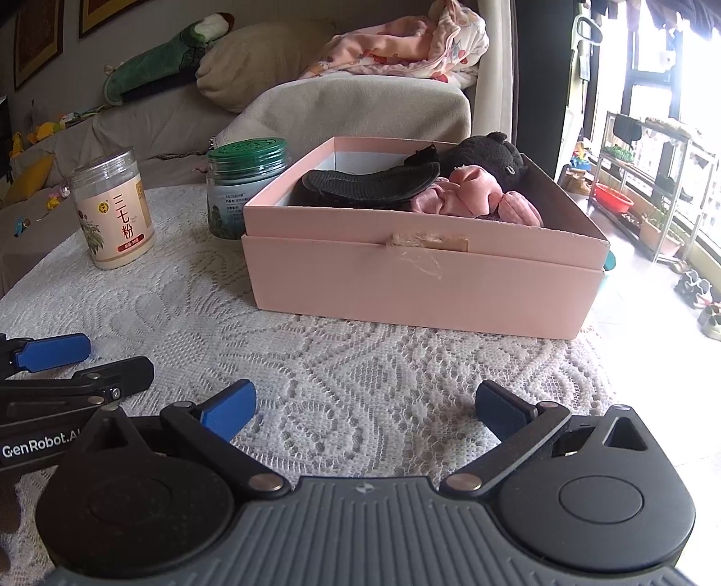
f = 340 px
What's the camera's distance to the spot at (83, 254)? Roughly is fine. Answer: 28 cm
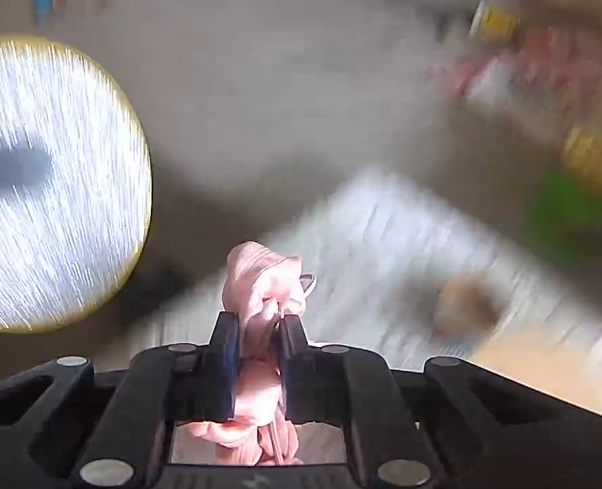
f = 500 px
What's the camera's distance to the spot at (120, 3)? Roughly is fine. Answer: 80 cm
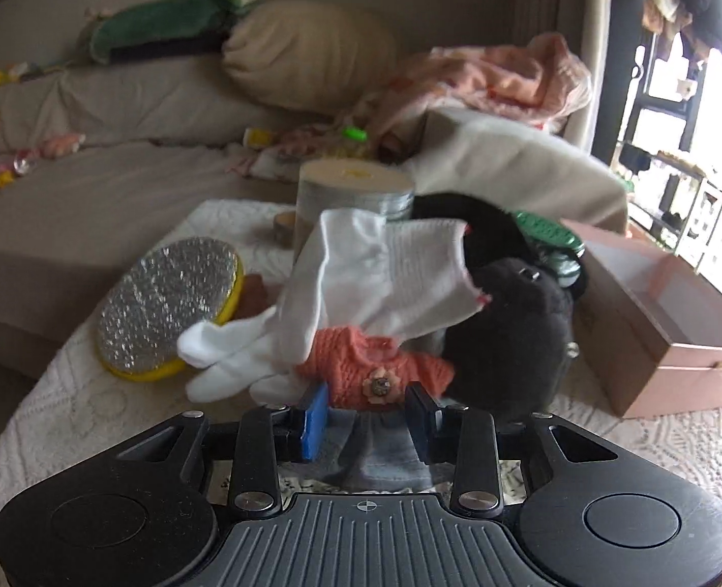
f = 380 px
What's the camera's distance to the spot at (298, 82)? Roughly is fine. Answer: 81 cm
